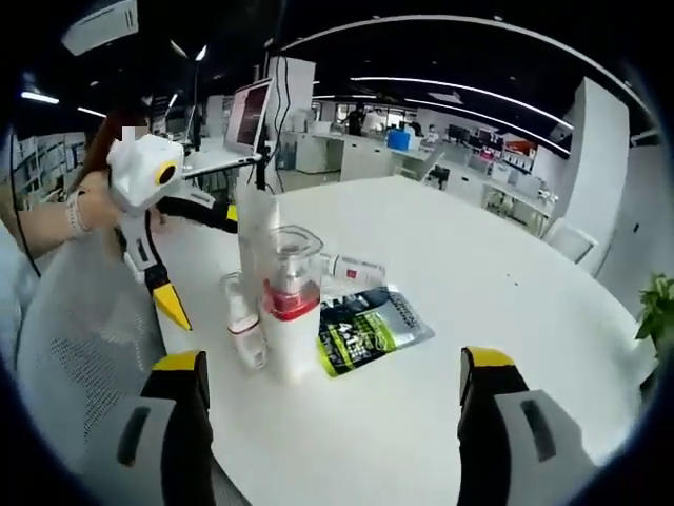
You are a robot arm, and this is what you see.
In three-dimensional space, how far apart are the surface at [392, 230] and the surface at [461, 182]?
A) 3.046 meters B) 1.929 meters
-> B)
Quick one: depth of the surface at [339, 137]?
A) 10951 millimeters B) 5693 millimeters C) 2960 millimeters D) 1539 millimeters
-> C)
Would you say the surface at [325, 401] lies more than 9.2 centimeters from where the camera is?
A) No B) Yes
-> B)
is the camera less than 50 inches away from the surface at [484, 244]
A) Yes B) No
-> A)
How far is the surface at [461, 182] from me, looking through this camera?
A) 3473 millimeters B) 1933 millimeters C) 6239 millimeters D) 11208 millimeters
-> B)
